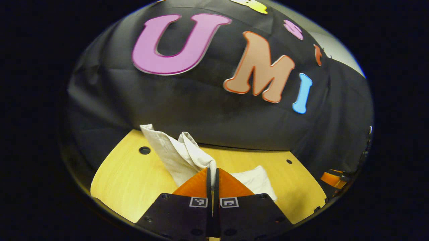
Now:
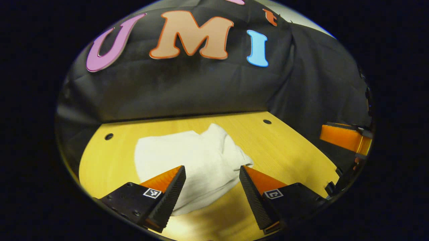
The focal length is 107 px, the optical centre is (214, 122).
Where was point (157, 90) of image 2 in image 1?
[213, 121]
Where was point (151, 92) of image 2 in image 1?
[207, 121]
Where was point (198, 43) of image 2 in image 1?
[265, 84]
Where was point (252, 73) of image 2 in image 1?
[292, 120]
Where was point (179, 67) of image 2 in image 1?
[240, 103]
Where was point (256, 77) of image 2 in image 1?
[292, 123]
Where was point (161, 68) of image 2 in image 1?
[226, 101]
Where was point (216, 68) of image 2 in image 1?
[269, 112]
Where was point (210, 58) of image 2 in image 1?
[267, 100]
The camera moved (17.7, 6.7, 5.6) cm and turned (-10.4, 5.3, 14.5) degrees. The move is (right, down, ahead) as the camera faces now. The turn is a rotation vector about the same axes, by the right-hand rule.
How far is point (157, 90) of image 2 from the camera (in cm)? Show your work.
In image 1: (213, 121)
Lens distortion: too large to triangulate
Estimated depth ~ 37.4 cm
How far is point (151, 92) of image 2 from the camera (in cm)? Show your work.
In image 1: (207, 121)
Lens distortion: too large to triangulate
Estimated depth ~ 36.8 cm
